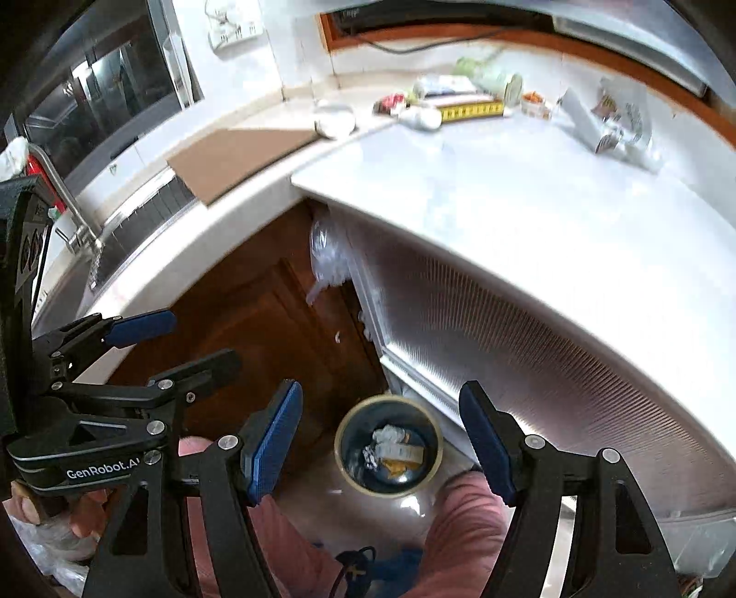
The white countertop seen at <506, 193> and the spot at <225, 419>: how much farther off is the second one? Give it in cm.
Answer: 23.0 centimeters.
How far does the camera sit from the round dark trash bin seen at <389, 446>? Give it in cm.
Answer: 73.0 centimeters.
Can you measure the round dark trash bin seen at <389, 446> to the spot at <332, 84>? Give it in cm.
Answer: 97.4 centimeters.
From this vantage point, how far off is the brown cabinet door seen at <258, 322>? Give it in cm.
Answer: 35.4 centimeters.
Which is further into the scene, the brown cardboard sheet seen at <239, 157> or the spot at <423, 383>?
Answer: The spot at <423, 383>.
